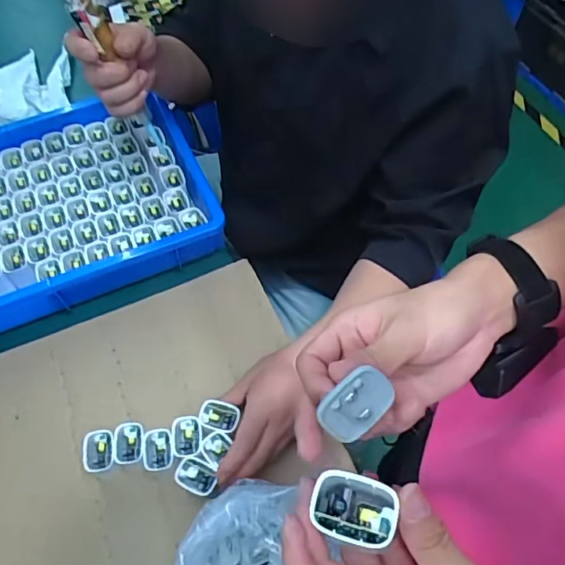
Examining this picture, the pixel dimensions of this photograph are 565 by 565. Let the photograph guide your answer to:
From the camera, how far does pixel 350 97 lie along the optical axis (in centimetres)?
62.0

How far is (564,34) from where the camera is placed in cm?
181.9

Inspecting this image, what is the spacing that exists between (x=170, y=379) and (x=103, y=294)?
0.149 m

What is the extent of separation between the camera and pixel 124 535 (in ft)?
1.847

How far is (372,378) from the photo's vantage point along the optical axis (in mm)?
275

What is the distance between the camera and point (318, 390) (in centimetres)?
28.9

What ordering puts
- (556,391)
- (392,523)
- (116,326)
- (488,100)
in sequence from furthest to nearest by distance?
(116,326), (488,100), (556,391), (392,523)

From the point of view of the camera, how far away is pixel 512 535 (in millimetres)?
379

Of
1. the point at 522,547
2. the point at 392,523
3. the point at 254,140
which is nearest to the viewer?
the point at 392,523

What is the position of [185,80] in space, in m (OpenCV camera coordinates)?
(-0.133, -0.277, 0.734)

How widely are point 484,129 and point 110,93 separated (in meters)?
0.412

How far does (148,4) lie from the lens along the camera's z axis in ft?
5.172

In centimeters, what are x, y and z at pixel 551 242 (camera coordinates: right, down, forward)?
(17.8, -2.7, 35.5)

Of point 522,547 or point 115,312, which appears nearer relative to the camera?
point 522,547

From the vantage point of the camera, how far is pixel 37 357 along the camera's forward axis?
64.6cm

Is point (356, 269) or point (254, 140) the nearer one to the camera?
point (356, 269)

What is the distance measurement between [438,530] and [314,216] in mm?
526

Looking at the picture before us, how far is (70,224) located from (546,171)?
1.715m

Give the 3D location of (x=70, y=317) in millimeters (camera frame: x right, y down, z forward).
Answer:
(-273, 45, 688)

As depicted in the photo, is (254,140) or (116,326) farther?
(254,140)

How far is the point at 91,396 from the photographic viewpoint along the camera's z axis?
63.3 cm

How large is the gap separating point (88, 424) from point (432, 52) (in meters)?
0.559

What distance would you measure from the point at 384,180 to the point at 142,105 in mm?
290
